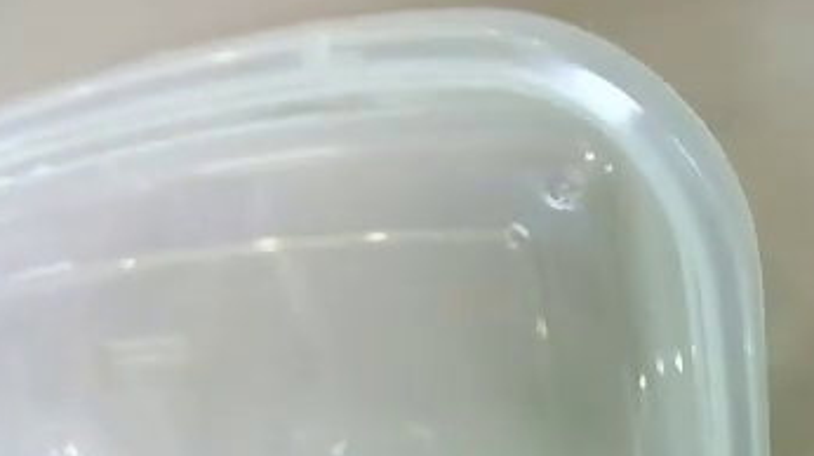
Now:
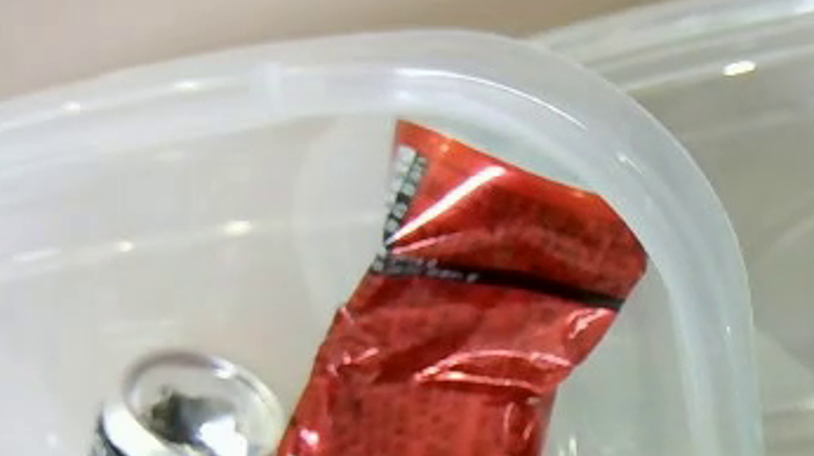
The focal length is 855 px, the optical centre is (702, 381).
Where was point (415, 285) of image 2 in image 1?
moved
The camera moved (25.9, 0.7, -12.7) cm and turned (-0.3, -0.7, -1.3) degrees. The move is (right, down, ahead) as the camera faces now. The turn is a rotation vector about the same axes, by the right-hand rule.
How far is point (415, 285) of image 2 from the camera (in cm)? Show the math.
In image 1: it moved, so can't triangulate
Estimated depth ≈ 15.4 cm
